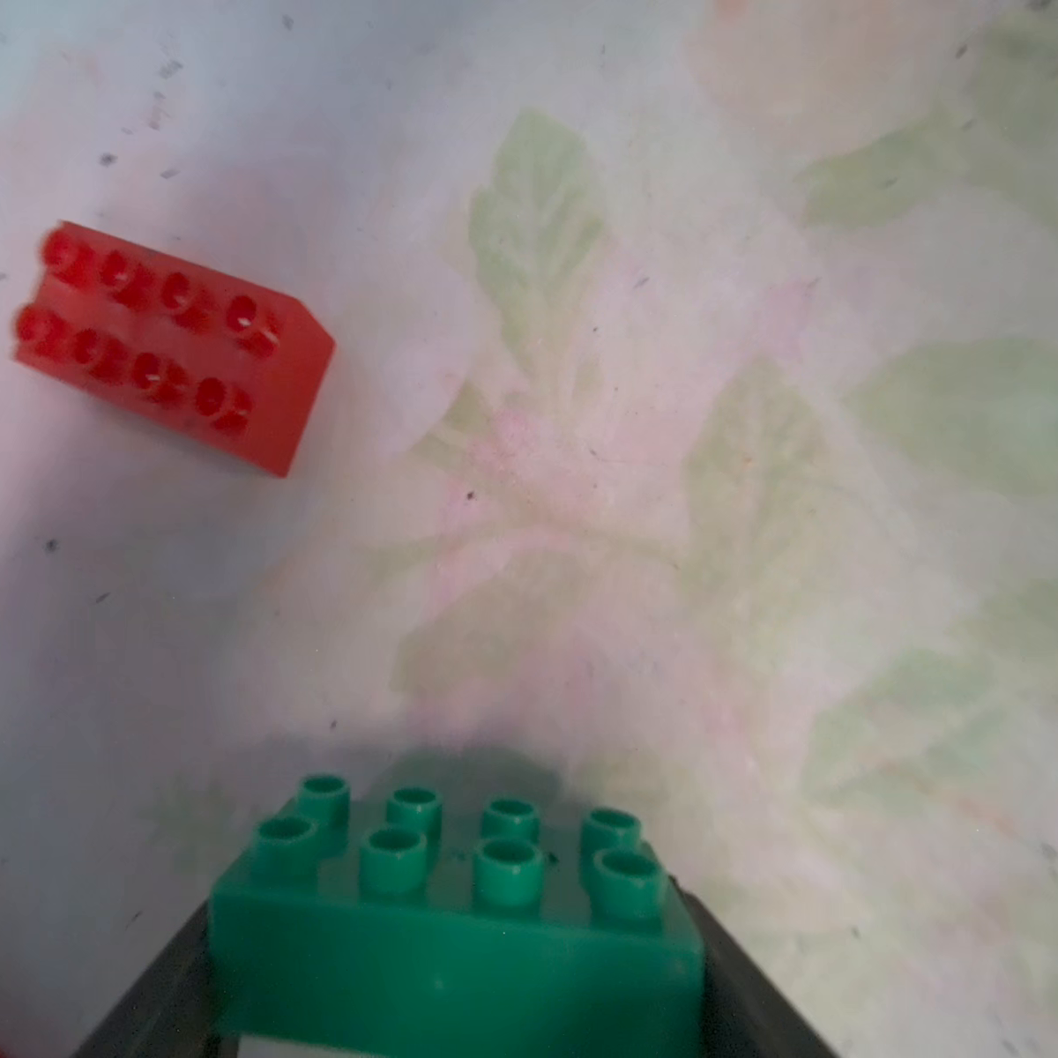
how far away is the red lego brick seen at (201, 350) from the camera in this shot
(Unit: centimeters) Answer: 12.0 cm.
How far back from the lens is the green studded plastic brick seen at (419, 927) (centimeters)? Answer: 7.4 cm.
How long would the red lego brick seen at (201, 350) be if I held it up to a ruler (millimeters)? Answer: 64 mm.
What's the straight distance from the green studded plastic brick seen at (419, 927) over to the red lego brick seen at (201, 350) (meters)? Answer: 0.105 m.
